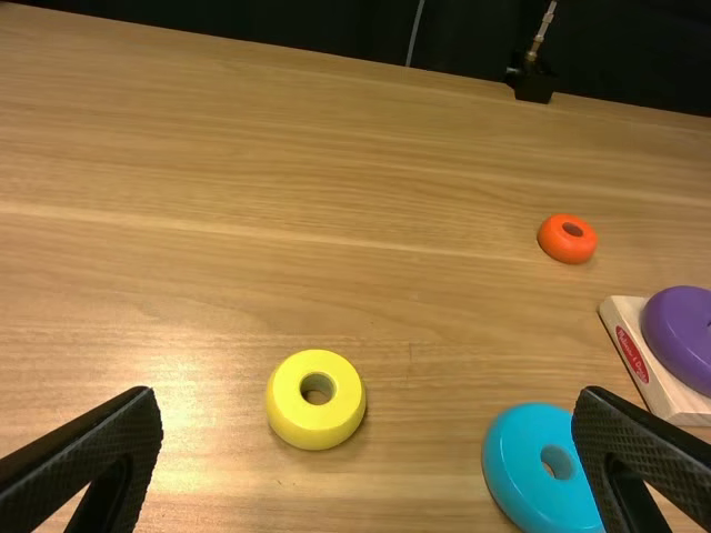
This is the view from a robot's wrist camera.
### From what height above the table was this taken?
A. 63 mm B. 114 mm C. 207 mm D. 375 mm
C

